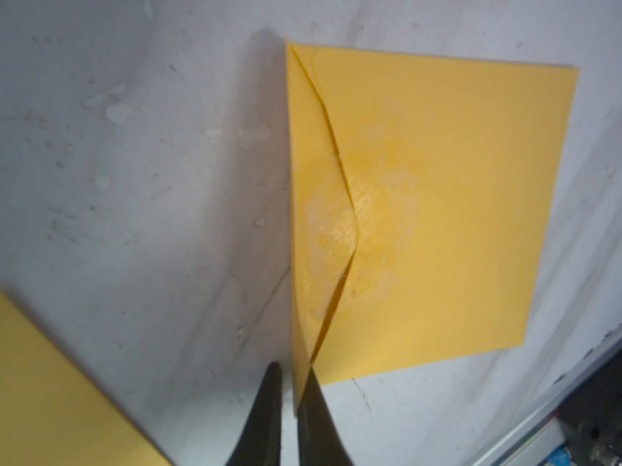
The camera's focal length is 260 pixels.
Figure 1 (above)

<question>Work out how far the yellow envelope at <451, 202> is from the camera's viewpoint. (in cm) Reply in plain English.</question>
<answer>Roughly 10.0 centimetres from the viewpoint.</answer>
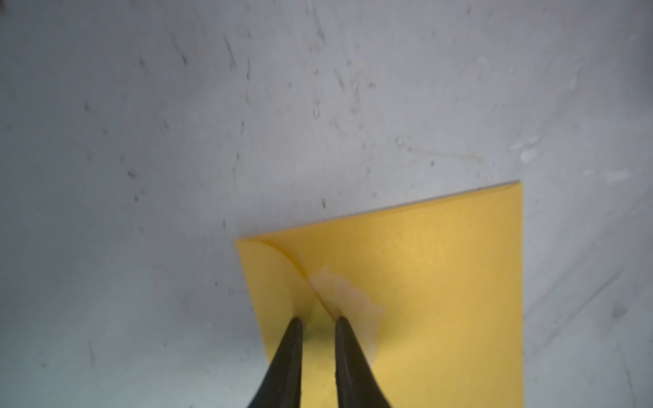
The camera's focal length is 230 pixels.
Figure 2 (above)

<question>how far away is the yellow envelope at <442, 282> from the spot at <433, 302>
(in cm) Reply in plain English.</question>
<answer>Looks like 0.9 centimetres.</answer>
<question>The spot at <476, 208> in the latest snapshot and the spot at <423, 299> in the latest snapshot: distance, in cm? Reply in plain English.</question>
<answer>It's about 4.0 centimetres.</answer>
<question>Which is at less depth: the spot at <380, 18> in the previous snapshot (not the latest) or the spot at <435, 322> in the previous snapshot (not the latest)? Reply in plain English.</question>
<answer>That would be the spot at <380, 18> in the previous snapshot (not the latest).</answer>
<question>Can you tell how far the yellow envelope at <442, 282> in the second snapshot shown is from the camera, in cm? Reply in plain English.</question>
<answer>The yellow envelope at <442, 282> in the second snapshot shown sits about 9.3 centimetres away.</answer>
